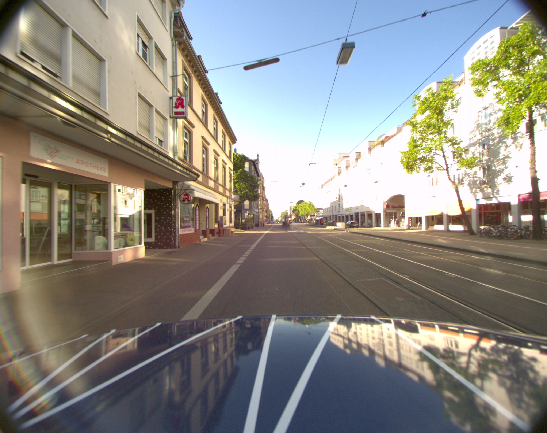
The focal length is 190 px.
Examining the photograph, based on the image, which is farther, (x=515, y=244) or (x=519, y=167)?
(x=519, y=167)

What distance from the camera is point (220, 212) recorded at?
61.1 ft

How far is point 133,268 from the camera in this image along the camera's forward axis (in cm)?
659

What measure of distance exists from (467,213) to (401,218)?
1803 centimetres

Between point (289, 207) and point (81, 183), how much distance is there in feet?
105

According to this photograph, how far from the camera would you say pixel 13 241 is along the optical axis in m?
3.94

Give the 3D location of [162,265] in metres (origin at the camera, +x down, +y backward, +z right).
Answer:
(1.75, -7.14, -4.17)

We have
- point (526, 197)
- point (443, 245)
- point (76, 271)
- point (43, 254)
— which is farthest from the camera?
point (526, 197)

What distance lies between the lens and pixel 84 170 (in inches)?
214

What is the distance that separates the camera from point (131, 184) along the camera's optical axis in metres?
7.16

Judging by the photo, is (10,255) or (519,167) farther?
(519,167)

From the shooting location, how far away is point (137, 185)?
7490mm

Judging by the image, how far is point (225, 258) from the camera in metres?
8.80

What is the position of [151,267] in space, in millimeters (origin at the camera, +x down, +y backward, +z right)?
(1747, -6847, -4376)

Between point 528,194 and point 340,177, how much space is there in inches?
1780

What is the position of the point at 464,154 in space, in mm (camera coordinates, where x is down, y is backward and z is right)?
(-5916, -17898, 17709)

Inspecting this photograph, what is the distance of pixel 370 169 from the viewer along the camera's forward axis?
134 ft

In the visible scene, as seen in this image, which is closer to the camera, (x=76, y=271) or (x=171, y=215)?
(x=76, y=271)

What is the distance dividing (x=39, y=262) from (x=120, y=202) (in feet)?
9.86

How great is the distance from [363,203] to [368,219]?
20.6 ft

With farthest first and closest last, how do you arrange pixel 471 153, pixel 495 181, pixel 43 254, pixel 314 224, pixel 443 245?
1. pixel 314 224
2. pixel 471 153
3. pixel 495 181
4. pixel 443 245
5. pixel 43 254

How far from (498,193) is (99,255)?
28686mm

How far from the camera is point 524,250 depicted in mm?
9655
